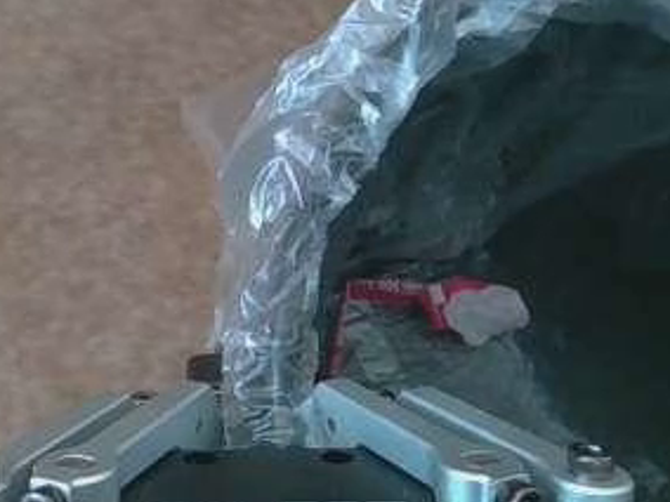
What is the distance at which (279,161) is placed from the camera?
0.156 metres

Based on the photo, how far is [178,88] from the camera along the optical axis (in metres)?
0.509

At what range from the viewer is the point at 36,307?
438 millimetres

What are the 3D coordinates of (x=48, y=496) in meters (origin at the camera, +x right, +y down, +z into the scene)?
(-0.039, 0.033, 0.125)

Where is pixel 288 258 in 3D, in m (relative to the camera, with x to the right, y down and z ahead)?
(-0.008, 0.001, 0.156)

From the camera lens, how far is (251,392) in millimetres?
166

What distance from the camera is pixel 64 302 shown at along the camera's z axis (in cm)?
44.3

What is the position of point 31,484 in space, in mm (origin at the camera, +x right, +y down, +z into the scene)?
(-42, 32, 128)

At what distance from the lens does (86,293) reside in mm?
448

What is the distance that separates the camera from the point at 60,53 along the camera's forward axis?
1.619 feet

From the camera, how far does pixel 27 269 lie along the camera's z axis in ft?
1.453

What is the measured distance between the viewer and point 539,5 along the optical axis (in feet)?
0.526
